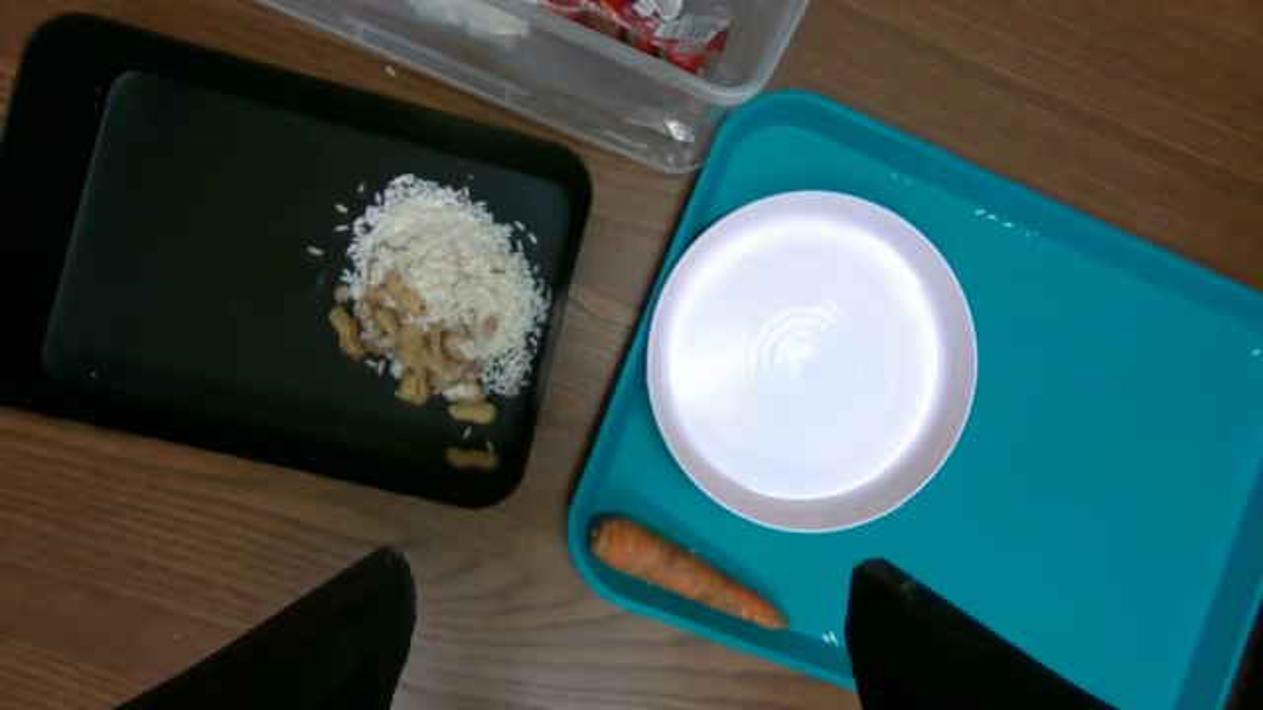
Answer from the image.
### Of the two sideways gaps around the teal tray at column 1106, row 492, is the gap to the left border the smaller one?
no

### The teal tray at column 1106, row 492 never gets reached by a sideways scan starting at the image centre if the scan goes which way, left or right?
left

